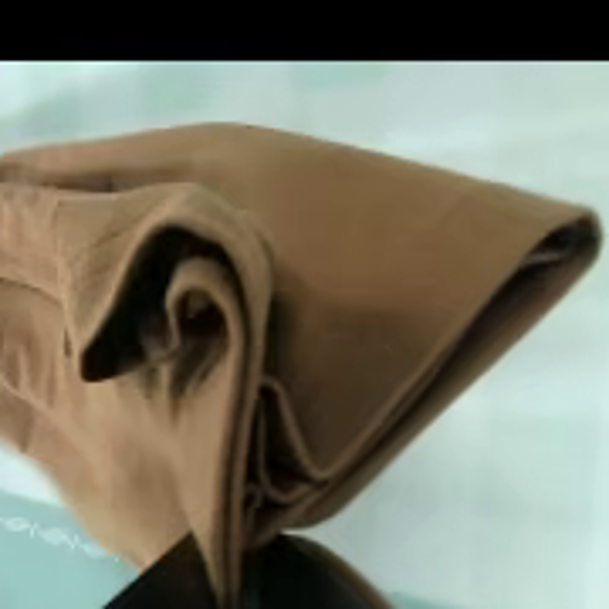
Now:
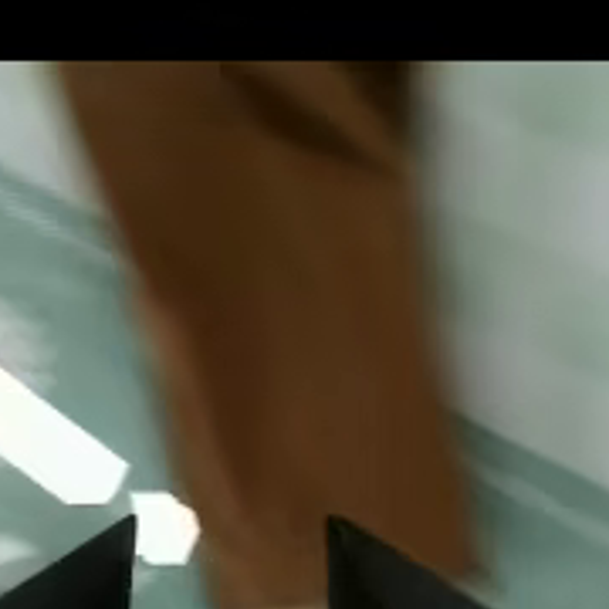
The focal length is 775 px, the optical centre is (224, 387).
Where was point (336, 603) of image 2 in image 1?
on the gripper
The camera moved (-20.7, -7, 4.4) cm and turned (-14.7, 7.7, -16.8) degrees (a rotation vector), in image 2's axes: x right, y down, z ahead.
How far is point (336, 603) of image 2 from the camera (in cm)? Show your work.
In image 1: it moves with the camera, so can't triangulate
Estimated depth ~ 18.3 cm
